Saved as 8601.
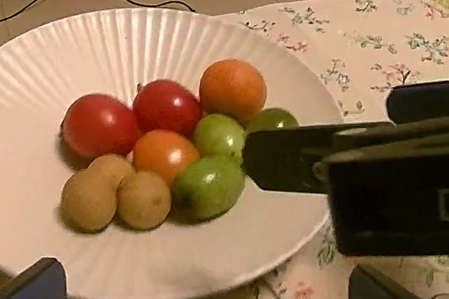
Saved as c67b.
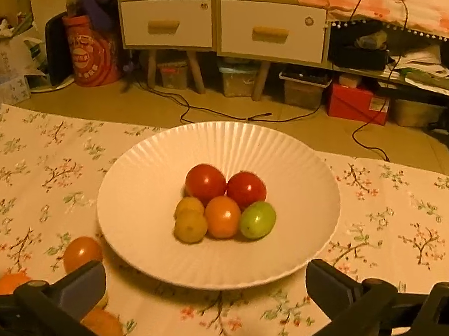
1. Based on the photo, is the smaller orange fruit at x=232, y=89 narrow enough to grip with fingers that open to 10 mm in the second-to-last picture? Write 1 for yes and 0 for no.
0
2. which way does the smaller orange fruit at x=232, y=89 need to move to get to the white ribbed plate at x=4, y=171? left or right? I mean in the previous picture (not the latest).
left
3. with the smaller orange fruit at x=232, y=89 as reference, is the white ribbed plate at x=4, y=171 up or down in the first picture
down
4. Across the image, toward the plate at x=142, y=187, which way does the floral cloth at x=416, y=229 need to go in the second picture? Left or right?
left
